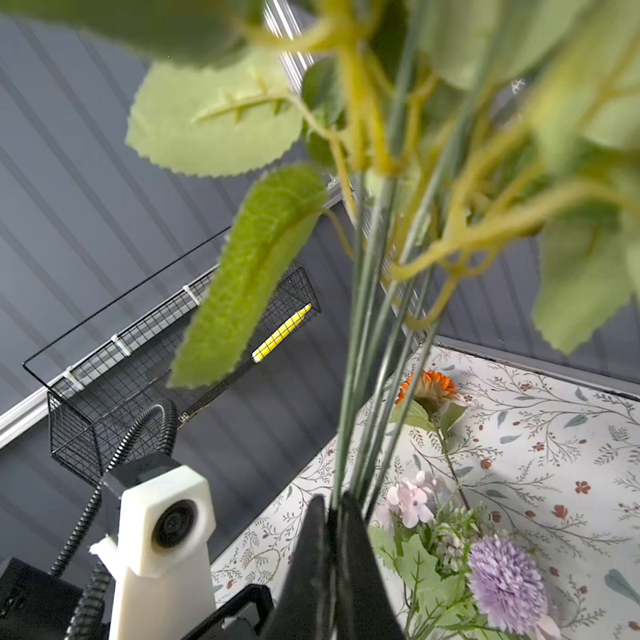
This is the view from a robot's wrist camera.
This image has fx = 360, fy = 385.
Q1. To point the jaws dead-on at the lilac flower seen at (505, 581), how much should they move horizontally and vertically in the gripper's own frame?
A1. 0.139 m right, then 0.222 m down.

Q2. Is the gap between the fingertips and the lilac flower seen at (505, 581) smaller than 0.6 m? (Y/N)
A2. Y.

